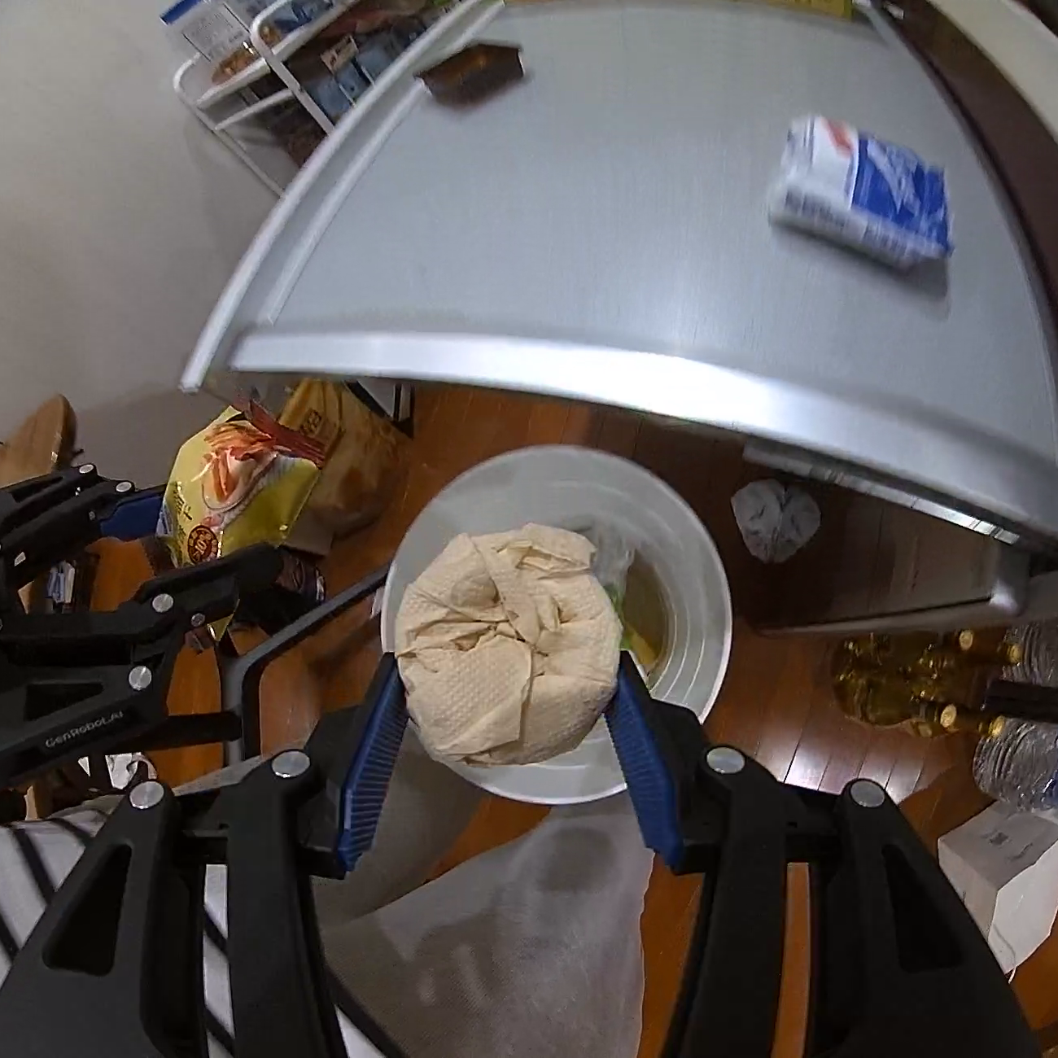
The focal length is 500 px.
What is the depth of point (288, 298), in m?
0.21
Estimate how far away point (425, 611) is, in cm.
11.1
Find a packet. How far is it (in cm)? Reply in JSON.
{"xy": [241, 497], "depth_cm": 14.9}
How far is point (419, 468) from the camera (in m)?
1.01
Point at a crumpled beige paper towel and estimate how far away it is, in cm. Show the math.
Position in the image: (505, 644)
Opposite edges: (492, 533), (527, 763)
Size in pixels = √((527 - 492)² + (763 - 533)²) = 233 px
True size ≈ 5.2 cm
Depth = focal length × true size / size in pixels = 500 × 5.2 / 233 = 11.2 cm
